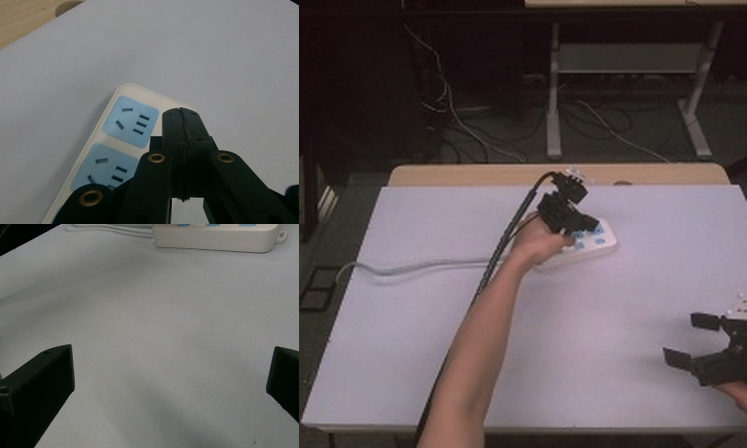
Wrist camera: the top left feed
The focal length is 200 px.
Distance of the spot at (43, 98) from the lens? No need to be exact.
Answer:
about 0.18 m
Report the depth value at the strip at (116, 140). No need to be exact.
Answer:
about 0.14 m
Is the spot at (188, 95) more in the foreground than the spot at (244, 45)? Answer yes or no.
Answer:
yes
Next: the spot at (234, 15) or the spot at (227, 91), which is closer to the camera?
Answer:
the spot at (227, 91)
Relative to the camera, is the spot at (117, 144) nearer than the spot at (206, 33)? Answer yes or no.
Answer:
yes
